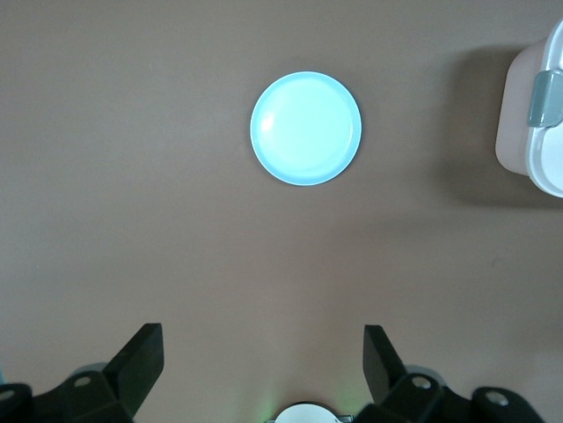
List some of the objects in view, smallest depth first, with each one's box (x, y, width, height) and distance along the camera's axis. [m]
- white plastic container: [496, 19, 67, 178]; 0.425 m
- light blue plate: [250, 71, 112, 115]; 0.581 m

